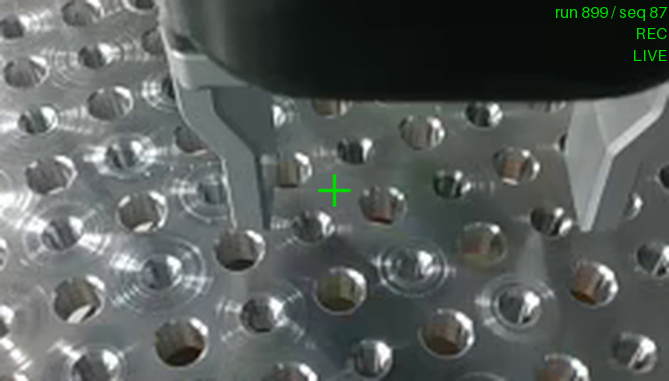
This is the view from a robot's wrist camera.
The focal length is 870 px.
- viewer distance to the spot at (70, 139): 0.17 metres.
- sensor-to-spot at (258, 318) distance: 0.15 metres.
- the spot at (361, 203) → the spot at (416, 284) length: 0.02 metres.
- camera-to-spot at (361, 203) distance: 0.17 metres.
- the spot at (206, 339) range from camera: 0.15 metres.
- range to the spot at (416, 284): 0.16 metres.
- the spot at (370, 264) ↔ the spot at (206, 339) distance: 0.03 metres.
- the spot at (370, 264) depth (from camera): 0.16 metres.
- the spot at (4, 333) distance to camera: 0.15 metres.
